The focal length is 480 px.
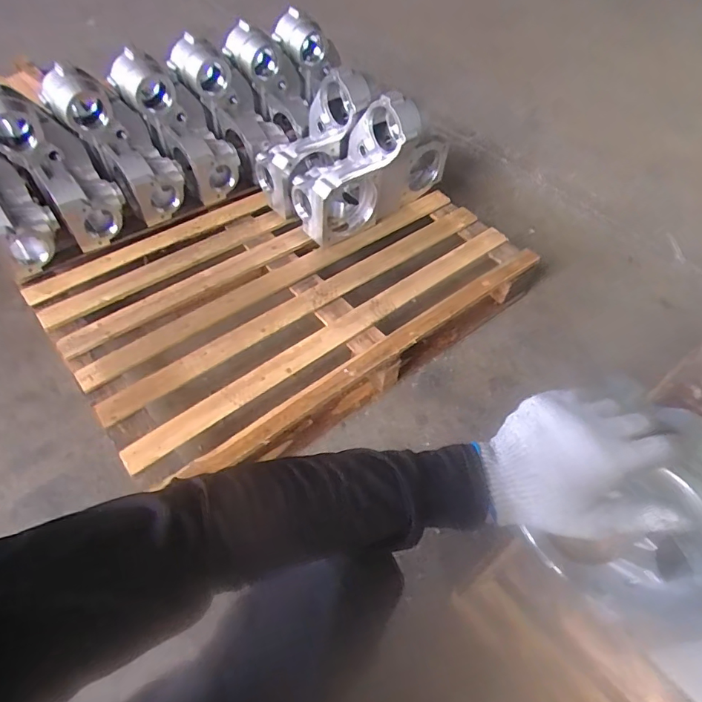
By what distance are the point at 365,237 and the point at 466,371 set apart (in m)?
0.451

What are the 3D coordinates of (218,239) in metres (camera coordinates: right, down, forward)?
(-0.357, -0.301, 1.280)

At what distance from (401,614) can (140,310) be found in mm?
884

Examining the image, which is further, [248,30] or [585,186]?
[585,186]

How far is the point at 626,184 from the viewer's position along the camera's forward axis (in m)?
1.775

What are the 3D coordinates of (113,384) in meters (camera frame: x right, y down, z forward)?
(-0.505, 0.072, 1.010)

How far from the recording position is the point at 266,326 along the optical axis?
3.641ft

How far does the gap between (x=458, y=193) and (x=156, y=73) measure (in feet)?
3.221

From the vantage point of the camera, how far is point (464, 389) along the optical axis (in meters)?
1.200

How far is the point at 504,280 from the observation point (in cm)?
121.8

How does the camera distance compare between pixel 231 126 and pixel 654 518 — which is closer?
pixel 654 518

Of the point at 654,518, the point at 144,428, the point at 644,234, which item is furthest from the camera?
the point at 644,234

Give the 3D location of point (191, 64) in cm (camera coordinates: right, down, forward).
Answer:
(-41.7, -74.7, 123.8)

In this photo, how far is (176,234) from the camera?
1276 millimetres

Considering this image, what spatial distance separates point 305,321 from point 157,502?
0.887 m

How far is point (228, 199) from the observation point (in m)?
1.361

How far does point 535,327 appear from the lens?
1.288 metres

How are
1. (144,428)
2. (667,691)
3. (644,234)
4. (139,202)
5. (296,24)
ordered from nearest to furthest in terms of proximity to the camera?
(667,691), (144,428), (139,202), (296,24), (644,234)

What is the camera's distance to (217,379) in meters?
1.199

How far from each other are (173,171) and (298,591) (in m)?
1.112

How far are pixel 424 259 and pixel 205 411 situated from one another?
69.6 cm

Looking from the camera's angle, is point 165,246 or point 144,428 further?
point 165,246

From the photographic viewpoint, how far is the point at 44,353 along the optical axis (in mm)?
1150
